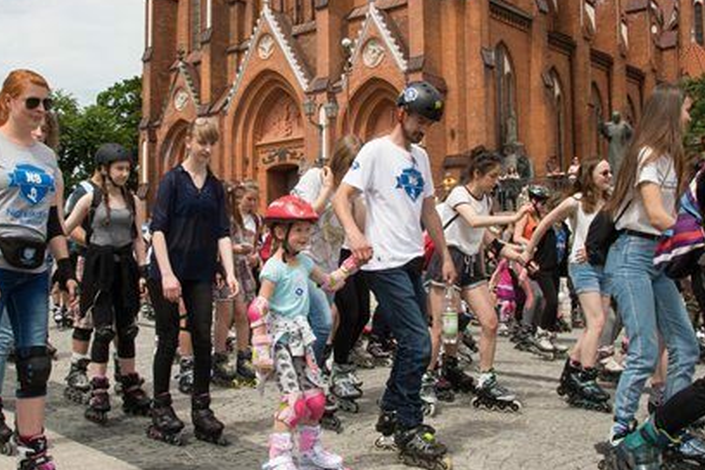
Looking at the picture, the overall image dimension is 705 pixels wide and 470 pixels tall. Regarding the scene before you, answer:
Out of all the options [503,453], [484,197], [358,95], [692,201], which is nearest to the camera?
[692,201]

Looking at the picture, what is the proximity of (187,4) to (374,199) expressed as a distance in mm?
33511

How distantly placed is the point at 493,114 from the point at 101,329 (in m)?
22.0

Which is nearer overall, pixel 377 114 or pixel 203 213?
pixel 203 213

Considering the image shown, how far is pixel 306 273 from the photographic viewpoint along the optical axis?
4.48 meters

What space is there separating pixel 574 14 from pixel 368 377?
100 feet

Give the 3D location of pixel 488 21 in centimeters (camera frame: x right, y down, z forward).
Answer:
(459, -723, 2632)

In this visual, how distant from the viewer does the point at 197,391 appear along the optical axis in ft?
16.7

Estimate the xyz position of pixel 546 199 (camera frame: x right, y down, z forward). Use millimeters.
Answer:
(2001, -370, 8118)

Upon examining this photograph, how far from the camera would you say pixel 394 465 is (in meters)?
4.56

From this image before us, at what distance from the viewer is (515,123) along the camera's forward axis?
28474 millimetres

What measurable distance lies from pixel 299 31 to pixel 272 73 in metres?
1.97

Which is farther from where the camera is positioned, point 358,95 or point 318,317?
point 358,95

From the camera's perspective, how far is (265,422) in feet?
18.9

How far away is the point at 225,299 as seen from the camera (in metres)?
7.61

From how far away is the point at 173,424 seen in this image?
5020 mm

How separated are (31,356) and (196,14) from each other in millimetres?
33706

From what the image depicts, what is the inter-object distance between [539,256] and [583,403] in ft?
10.3

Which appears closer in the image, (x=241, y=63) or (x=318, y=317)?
(x=318, y=317)

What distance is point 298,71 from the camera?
29383 millimetres

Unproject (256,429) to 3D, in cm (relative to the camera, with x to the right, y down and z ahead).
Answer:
(-67, 136, 552)

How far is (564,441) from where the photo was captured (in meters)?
5.05

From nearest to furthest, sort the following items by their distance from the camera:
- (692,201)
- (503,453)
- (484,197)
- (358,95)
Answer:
1. (692,201)
2. (503,453)
3. (484,197)
4. (358,95)
